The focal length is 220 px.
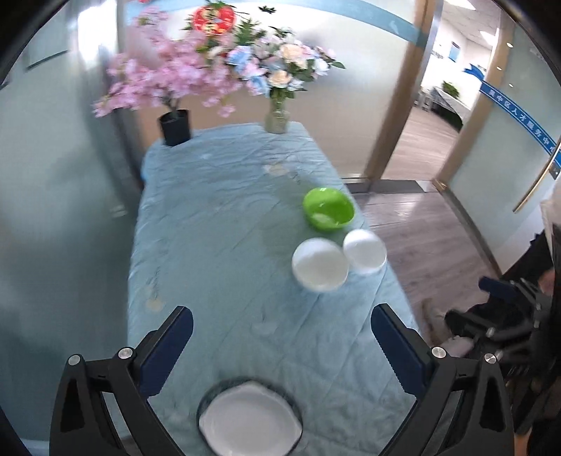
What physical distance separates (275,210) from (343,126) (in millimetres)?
823

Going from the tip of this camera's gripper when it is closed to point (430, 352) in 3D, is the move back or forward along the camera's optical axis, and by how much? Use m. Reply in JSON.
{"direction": "back", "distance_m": 0.066}

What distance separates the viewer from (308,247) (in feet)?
1.404

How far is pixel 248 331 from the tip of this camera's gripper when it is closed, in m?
0.274

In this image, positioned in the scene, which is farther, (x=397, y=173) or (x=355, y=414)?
(x=397, y=173)

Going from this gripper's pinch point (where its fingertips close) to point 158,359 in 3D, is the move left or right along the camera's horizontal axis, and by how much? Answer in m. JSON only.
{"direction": "left", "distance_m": 0.052}

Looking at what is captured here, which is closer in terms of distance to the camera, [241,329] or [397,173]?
[241,329]

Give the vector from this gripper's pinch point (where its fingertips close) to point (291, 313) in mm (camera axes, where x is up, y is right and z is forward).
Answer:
(-99, 22, 263)

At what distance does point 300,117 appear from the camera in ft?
3.030

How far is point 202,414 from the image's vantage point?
246mm

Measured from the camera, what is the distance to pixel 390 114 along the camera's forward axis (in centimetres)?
97.4

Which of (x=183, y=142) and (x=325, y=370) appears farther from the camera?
(x=183, y=142)

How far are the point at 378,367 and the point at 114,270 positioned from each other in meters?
1.097

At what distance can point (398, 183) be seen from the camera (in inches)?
59.66

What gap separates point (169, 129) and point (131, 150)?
25.8 centimetres

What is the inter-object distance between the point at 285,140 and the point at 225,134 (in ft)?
0.759

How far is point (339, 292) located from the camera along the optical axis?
1.398ft

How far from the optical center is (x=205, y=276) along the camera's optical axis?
41.9 cm

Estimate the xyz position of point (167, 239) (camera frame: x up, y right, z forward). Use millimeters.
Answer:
(7, -264, 456)

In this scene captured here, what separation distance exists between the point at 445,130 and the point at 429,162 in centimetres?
244.7

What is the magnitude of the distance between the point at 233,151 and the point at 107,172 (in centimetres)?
57.8

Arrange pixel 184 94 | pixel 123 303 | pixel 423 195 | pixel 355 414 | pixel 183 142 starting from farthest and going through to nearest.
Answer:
pixel 423 195
pixel 123 303
pixel 183 142
pixel 184 94
pixel 355 414

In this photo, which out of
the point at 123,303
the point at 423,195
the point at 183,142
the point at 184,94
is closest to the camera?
the point at 184,94

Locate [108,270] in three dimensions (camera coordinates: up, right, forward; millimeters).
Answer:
(-128, -795, 754)

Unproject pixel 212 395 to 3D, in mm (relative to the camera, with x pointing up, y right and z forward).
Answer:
(-260, -116, 286)

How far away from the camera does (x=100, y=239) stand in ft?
2.316

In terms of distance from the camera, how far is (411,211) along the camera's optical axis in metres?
1.348
